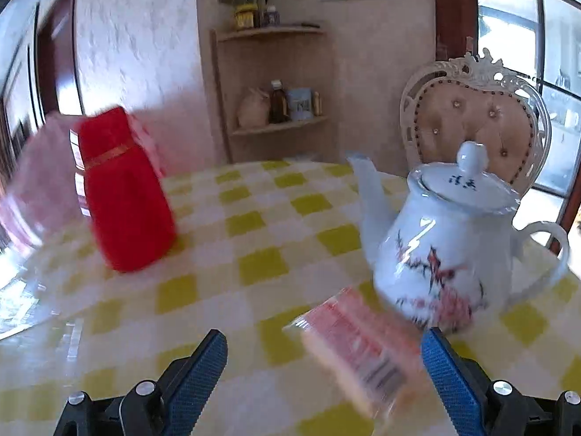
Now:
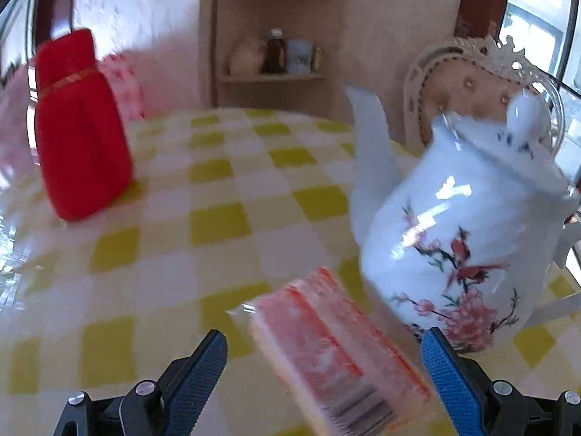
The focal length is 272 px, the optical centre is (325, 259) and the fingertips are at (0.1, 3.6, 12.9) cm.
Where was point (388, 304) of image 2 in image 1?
[395, 306]
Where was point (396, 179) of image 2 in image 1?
[391, 218]
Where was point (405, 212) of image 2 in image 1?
[397, 242]
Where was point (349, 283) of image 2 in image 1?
[368, 295]
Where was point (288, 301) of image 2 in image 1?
[327, 312]
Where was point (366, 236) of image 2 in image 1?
[375, 263]
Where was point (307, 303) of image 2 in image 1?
[340, 311]
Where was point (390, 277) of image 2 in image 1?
[394, 287]
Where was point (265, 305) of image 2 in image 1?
[312, 316]
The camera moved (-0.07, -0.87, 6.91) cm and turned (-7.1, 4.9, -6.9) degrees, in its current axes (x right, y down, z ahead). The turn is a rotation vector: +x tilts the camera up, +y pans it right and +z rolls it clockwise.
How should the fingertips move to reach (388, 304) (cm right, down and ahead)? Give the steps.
Match in image 1: (395, 306)
Lens distortion: small
Without the rotation = (395, 306) rotated by (7.1, -4.9, 6.9) degrees = (366, 278)
Parallax in y = 278 - 304 = -26 px
Pixels from centre = 278 - 259 = 19 px
Depth = (focal length * move down - pixels from centre * move ahead) / parallax = (272 * (-0.87) - 19 * 6.91) / (-26) = (-236.64 - 131.29) / (-26) = -367.93 / (-26) = 14.2 cm
Right of the camera = (x - centre x) * depth / focal length = (388 - 325) * 14.2 / 272 = 3.3 cm
Down from the camera = (y - centre y) * depth / focal length = (304 - 259) * 14.2 / 272 = 2.3 cm
From the fingertips = (right, down, depth) - fingertips = (3.3, 2.3, 14.2) - (0.1, 3.6, 12.9) = (3.2, -1.3, 1.3) cm
If I closed now, would that point be between the fingertips? no
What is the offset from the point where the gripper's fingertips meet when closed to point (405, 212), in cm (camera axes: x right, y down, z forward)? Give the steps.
Match in image 1: (397, 242)
Lens distortion: small
Without the rotation = (397, 242) rotated by (7.1, -4.9, 6.9) degrees = (377, 216)
Parallax in x = 377 - 405 = -28 px
Pixels from centre = 377 - 325 = 52 px
Depth = (focal length * move right - pixels from centre * move ahead) / parallax = (272 * (-0.07) - 52 * 6.91) / (-28) = (-19.04 - 359.32) / (-28) = -378.36 / (-28) = 13.5 cm
Right of the camera = (x - centre x) * depth / focal length = (405 - 325) * 13.5 / 272 = 4.0 cm
Down from the camera = (y - centre y) * depth / focal length = (212 - 259) * 13.5 / 272 = -2.3 cm
From the fingertips = (right, down, depth) - fingertips = (4.0, -2.3, 13.5) - (0.1, 3.6, 12.9) = (3.9, -5.9, 0.6) cm
If I closed now, would that point be between the fingertips? no
